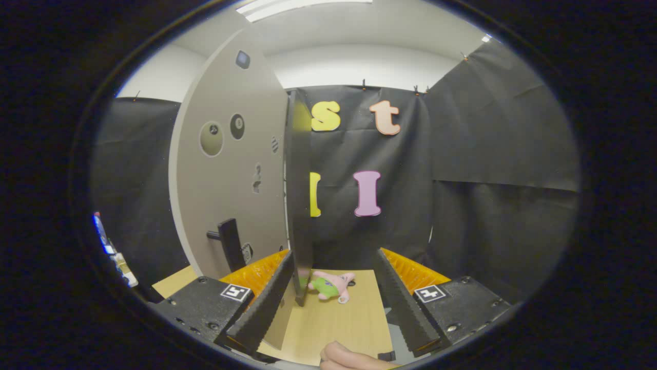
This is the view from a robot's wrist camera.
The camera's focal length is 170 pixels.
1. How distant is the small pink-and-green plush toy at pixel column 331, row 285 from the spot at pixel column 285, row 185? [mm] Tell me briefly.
Looks like 550 millimetres.
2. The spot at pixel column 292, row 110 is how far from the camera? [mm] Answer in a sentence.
Its depth is about 423 millimetres.
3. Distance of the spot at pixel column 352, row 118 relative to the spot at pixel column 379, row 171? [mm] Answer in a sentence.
It's about 394 millimetres.
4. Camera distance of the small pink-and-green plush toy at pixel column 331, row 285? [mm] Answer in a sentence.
I'd say 614 millimetres.
